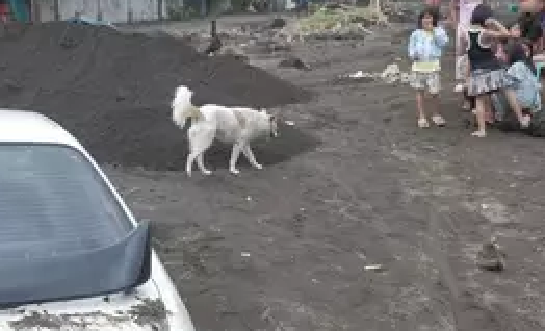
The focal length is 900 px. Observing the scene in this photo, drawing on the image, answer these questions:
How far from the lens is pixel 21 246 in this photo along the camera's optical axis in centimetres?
302

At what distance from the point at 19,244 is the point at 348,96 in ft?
39.5

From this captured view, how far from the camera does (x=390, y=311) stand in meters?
5.53

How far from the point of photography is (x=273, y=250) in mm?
6744

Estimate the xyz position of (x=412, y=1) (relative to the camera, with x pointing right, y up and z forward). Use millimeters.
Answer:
(9284, 11039, 62858)

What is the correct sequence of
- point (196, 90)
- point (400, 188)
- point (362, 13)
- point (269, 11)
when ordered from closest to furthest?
point (400, 188) → point (196, 90) → point (362, 13) → point (269, 11)

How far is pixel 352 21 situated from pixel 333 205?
2332 cm

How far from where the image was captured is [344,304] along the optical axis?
18.4ft

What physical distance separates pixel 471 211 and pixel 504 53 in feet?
12.2

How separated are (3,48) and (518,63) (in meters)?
8.64

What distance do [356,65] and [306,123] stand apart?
25.0 ft

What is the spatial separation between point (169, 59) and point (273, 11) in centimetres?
4072

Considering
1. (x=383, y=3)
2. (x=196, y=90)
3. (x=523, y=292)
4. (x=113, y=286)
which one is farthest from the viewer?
(x=383, y=3)

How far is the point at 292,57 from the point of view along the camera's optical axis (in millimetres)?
21513

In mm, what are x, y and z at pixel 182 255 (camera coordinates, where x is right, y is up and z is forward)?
(-661, -652, 6546)

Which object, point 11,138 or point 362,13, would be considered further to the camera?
point 362,13

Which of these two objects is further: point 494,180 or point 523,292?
point 494,180

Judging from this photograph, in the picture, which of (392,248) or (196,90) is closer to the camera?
(392,248)

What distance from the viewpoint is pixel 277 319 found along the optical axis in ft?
17.4

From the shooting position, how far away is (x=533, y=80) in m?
11.4

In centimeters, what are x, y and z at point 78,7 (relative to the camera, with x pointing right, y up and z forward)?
(-747, 609, 3425)

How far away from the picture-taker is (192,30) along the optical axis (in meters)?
34.7

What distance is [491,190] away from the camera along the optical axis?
873cm
